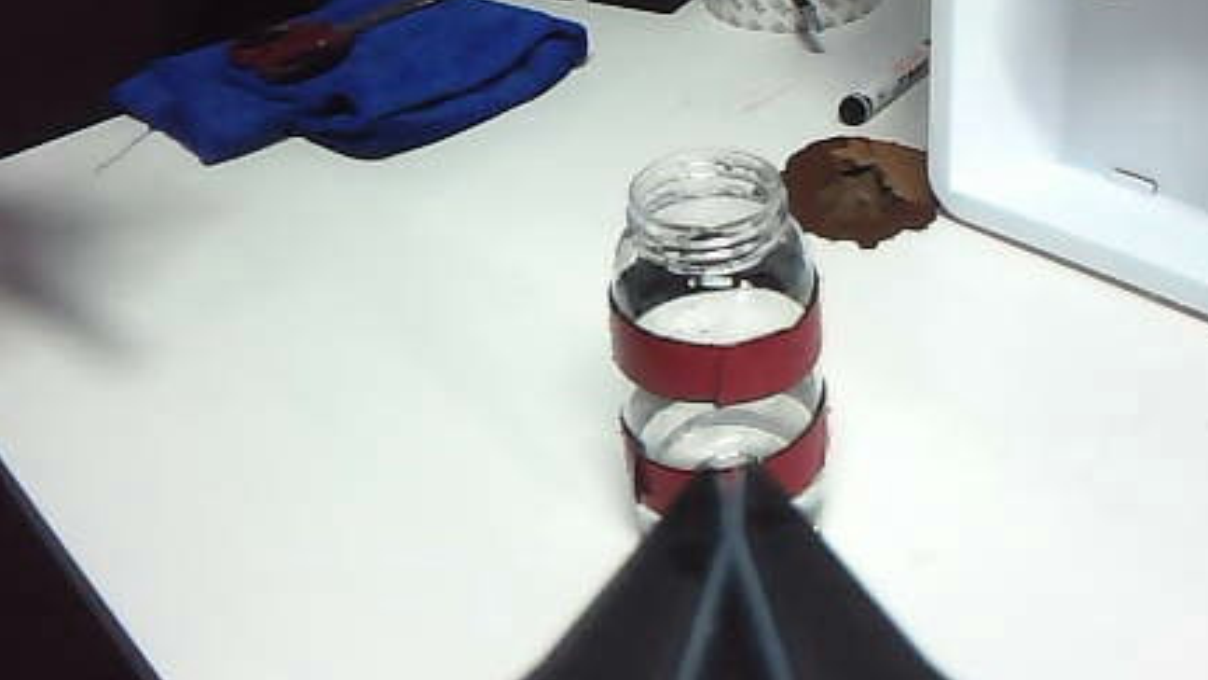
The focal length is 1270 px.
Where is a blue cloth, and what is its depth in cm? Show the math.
Pixel: (446, 68)
Edge pixels: (156, 127), (584, 44)
Size in the image = √((584 - 156)² + (127 - 44)²) = 436 px
True size ≈ 24.6 cm
Distance = focal length × true size / size in the image = 1270 × 24.6 / 436 = 71.7 cm
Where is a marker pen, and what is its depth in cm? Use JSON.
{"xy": [862, 104], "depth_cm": 66.8}
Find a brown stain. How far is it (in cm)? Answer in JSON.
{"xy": [862, 188], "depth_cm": 61.1}
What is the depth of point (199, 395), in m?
0.511
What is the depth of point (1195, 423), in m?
0.452
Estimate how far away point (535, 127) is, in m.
0.692
